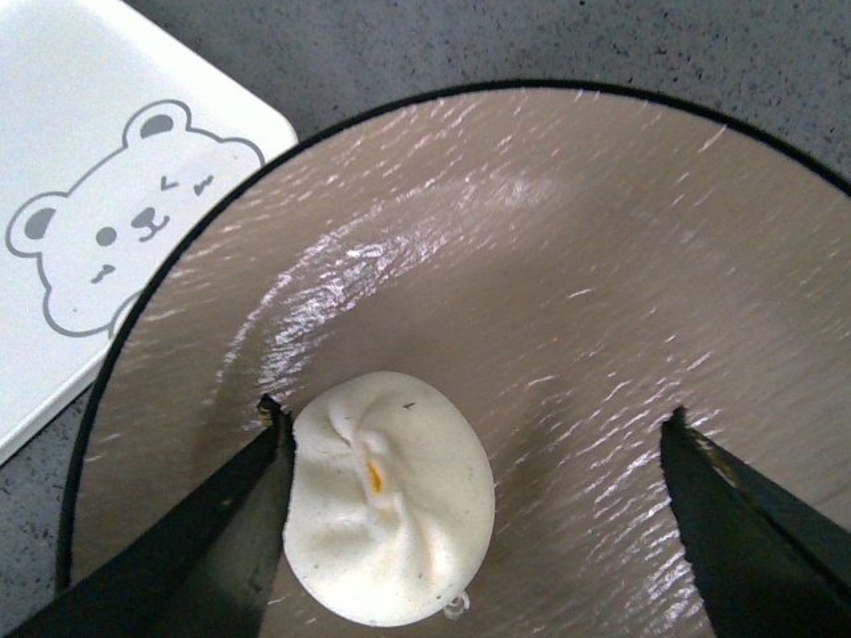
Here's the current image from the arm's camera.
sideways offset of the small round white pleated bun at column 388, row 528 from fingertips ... 16mm to the left
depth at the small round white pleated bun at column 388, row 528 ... 110mm
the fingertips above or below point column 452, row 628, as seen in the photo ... Above
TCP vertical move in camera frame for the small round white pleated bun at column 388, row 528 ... Down
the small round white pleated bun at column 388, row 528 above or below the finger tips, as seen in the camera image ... Below
